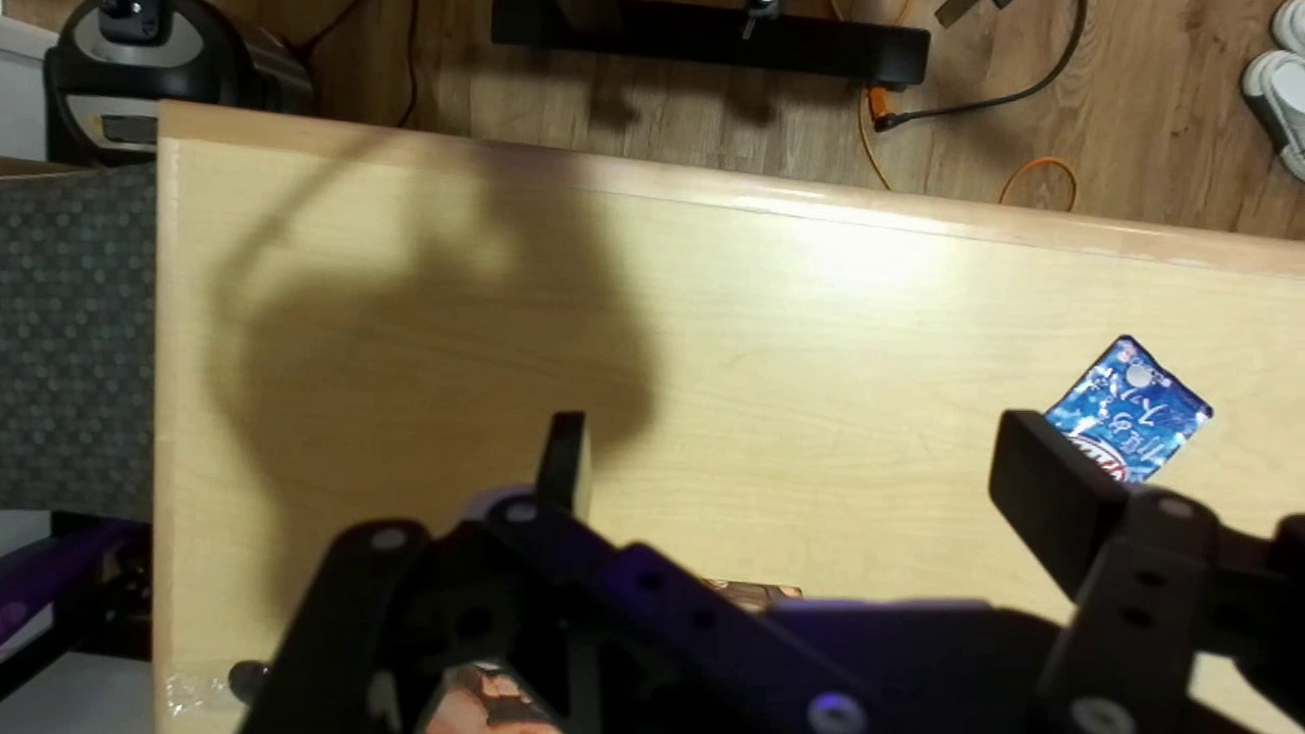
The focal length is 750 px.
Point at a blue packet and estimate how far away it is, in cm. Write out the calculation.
Position in the image: (1126, 414)
Edge pixels: (1085, 372), (1172, 454)
Apparent size = sqrt((1172 - 1085)^2 + (454 - 372)^2) = 120 px
Physical size ≈ 8.7 cm
Distance from the camera = focal length * physical size / apparent size = 750 * 8.7 / 120 = 54.4 cm
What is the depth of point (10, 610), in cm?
100.7
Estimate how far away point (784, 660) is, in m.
0.076
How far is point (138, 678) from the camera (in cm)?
113.5
